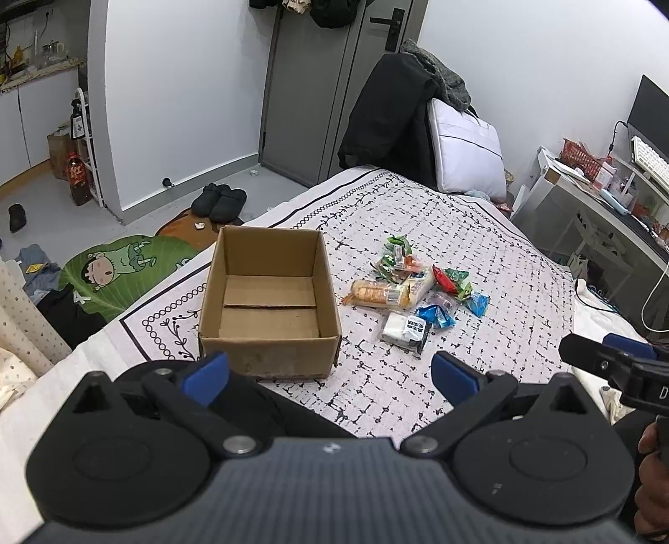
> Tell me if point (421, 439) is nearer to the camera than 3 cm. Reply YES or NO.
NO
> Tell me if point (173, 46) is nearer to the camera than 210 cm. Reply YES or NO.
YES
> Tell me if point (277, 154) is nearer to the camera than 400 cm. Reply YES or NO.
YES
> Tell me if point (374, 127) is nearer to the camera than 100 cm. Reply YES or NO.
YES
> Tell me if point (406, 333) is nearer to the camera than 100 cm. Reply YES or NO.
YES
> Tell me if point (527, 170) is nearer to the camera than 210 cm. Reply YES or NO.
YES
